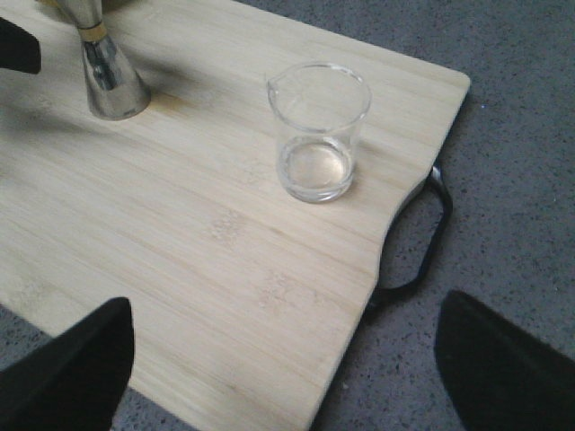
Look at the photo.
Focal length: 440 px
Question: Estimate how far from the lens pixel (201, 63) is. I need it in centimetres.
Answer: approximately 31.6 centimetres

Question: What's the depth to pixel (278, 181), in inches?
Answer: approximately 10.0 inches

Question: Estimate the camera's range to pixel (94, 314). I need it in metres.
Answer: approximately 0.102 metres

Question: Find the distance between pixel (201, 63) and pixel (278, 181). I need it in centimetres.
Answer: approximately 12.1 centimetres

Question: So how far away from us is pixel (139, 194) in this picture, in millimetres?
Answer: approximately 249 millimetres

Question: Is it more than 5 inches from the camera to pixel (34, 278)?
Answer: yes

